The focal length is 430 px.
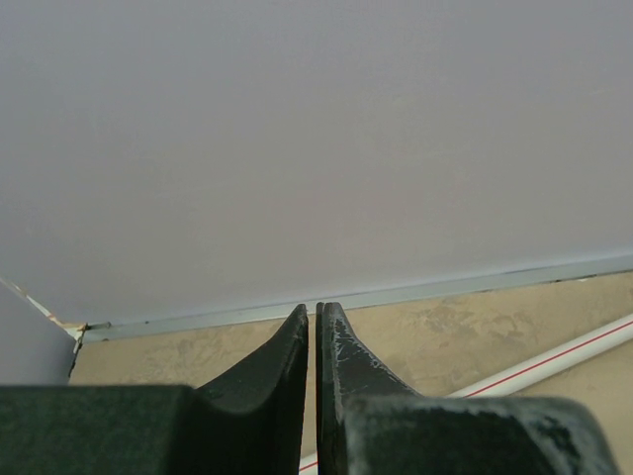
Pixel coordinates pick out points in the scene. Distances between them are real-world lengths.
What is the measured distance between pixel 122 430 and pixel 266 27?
13.67 inches

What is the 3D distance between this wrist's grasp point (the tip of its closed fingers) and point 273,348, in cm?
4.8

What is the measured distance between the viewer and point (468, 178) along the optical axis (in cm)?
44.5

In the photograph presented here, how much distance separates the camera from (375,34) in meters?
0.334

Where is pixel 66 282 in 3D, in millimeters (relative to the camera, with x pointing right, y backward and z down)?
(-317, -557, 57)

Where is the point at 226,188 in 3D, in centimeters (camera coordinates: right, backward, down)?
(-9.3, -44.9, -5.1)

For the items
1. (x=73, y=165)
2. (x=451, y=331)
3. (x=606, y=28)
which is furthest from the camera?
(x=451, y=331)

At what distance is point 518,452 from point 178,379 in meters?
0.572

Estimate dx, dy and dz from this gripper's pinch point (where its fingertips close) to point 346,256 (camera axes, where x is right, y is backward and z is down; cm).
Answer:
(3.7, -38.5, -0.2)

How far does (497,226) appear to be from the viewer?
50.0cm

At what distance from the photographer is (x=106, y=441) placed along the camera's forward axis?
3.1 centimetres

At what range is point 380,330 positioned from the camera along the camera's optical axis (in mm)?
541

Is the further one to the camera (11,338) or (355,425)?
(11,338)

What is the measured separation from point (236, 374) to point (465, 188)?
41.8 cm

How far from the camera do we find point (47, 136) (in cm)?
39.8

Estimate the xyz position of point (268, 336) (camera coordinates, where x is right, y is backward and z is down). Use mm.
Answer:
(-62, -565, 131)

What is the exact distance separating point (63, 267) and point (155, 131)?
0.253 meters

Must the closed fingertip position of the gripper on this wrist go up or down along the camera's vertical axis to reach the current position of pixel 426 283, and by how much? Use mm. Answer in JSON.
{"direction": "down", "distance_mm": 37}

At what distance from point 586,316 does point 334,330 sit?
51.5cm

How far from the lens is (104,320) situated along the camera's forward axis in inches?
24.56

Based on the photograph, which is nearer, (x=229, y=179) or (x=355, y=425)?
(x=355, y=425)

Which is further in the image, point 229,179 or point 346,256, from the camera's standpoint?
point 346,256

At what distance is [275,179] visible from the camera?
17.35 inches

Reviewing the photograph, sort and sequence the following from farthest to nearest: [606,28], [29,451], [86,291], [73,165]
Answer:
[86,291], [73,165], [606,28], [29,451]

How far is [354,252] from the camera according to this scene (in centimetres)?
52.9

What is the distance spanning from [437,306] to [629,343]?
22.5 centimetres

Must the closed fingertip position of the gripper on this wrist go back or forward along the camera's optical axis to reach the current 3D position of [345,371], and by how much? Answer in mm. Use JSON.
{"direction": "back", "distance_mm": 62}
